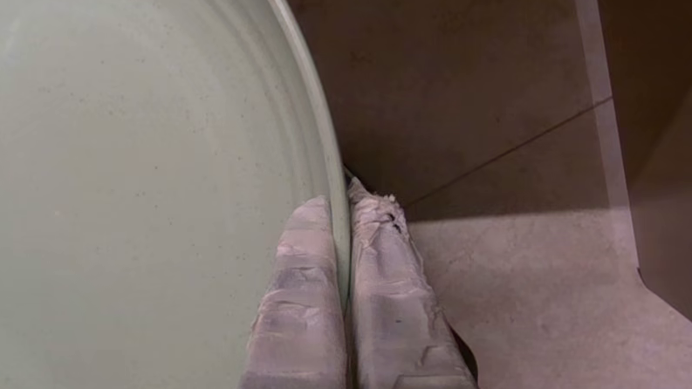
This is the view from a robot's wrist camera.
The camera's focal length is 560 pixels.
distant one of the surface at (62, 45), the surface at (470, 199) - the surface at (470, 199)
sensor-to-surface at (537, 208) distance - 64.2 cm
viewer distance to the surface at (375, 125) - 68.0 cm
